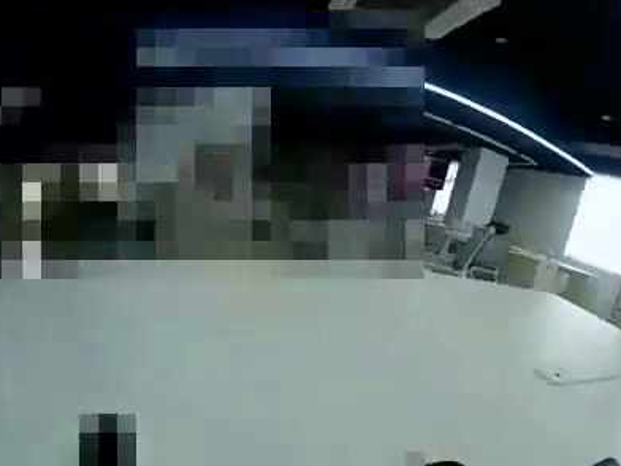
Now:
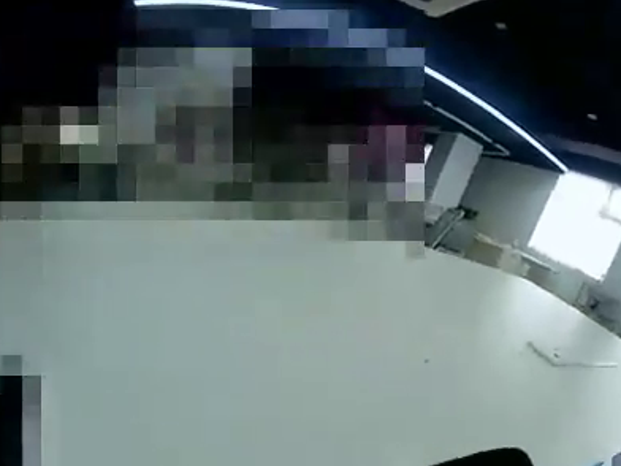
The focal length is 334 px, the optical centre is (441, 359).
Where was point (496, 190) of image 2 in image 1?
[527, 201]
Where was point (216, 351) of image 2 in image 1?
[256, 391]
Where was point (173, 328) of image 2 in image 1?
[223, 376]
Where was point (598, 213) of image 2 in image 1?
out of view
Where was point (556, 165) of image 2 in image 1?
[582, 170]
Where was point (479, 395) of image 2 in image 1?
[463, 414]
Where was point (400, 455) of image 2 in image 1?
[384, 461]
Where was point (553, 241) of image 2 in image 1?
[587, 247]
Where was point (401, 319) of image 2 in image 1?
[408, 353]
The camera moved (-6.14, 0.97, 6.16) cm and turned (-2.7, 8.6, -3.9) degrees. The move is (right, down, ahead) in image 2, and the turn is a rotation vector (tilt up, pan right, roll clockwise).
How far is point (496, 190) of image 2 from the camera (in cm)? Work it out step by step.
Match in image 1: (527, 201)
Lens distortion: too large to triangulate
Depth by eye: about 561.7 cm
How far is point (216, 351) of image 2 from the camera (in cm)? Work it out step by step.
Match in image 1: (256, 391)
Lens distortion: too large to triangulate
Depth by eye: about 18.1 cm
